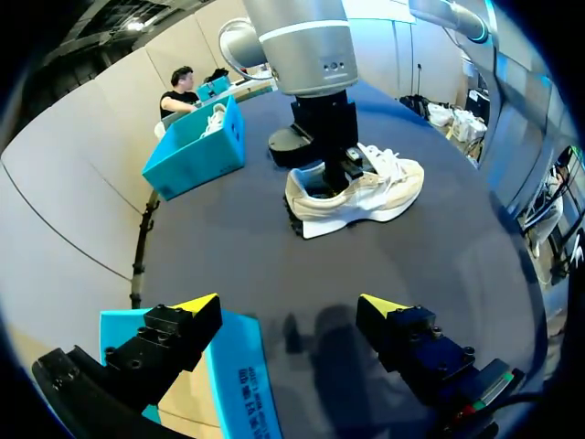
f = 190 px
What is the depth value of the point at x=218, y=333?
Approximately 18.0 centimetres

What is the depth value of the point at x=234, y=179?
Approximately 51.0 centimetres

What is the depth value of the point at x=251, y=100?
Approximately 88.9 centimetres

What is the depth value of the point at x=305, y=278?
Approximately 31.8 centimetres

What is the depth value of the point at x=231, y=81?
Approximately 185.7 centimetres

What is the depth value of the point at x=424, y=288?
Approximately 25.1 centimetres

